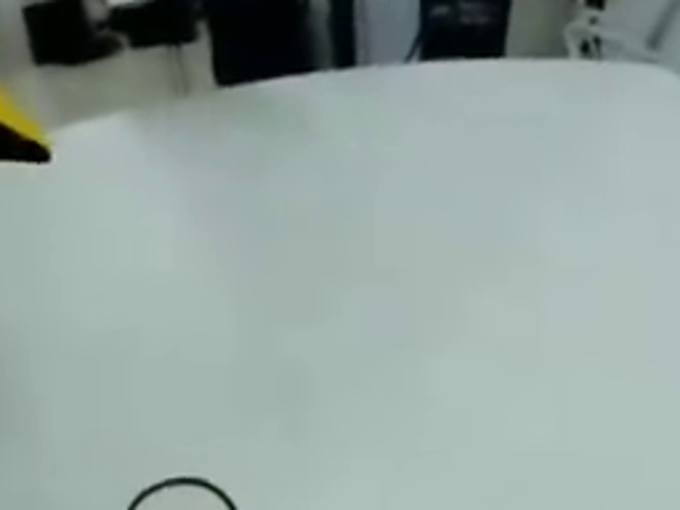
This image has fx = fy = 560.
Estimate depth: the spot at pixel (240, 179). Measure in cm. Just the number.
38.9

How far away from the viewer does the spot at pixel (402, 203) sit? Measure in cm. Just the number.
37.7

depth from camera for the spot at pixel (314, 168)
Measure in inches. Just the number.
16.1

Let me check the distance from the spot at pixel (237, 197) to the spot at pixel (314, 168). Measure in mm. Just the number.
69

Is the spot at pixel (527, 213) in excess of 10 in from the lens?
yep

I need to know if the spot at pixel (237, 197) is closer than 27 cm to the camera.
nope

